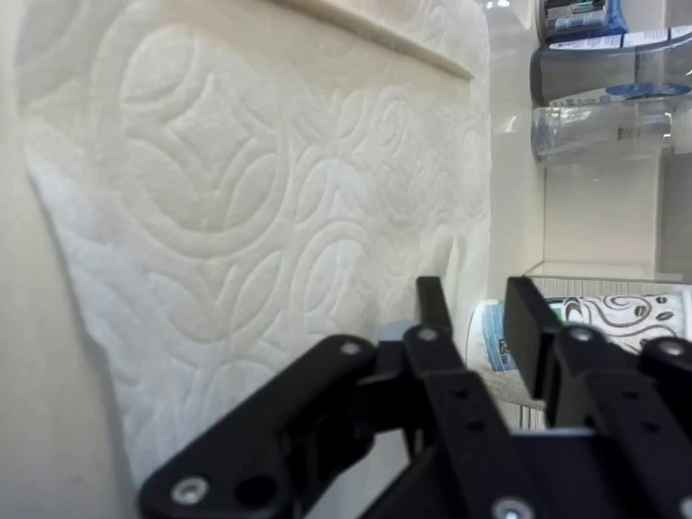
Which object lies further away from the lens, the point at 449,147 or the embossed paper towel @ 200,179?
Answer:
point at 449,147
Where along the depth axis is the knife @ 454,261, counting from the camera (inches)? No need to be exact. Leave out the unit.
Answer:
11
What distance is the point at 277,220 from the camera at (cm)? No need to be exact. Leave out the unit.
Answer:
14
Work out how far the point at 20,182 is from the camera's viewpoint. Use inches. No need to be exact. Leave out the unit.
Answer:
3
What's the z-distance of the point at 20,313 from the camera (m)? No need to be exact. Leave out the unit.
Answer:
0.08
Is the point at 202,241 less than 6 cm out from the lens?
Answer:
no
